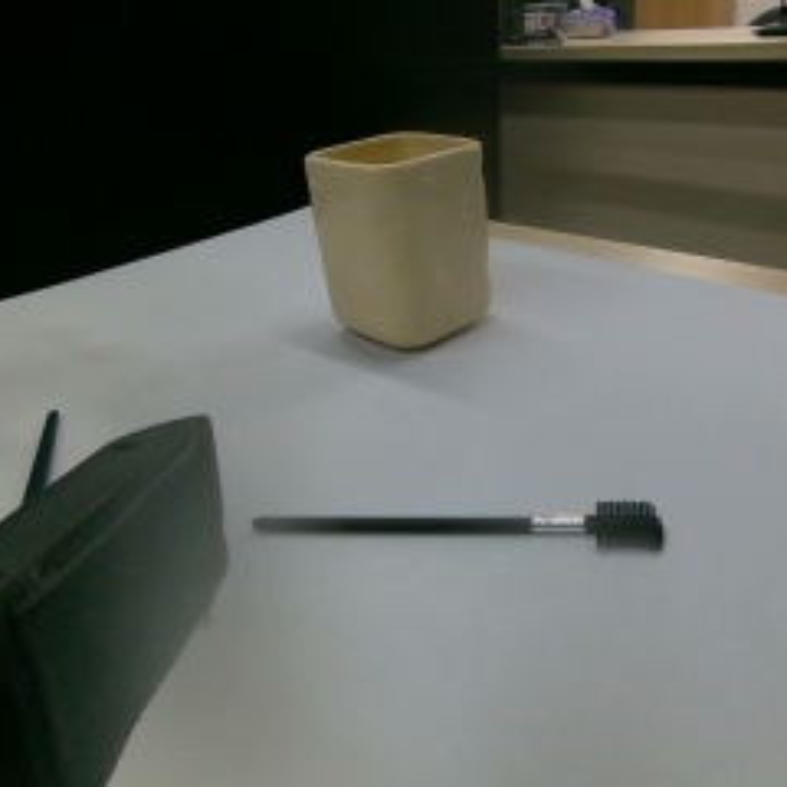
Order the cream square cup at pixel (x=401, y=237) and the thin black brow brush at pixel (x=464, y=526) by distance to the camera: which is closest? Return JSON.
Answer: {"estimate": "thin black brow brush"}
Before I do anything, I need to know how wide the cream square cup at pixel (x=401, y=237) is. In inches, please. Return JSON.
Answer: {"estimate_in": 3.9}
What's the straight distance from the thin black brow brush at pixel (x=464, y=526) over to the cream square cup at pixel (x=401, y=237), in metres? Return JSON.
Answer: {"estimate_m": 0.177}
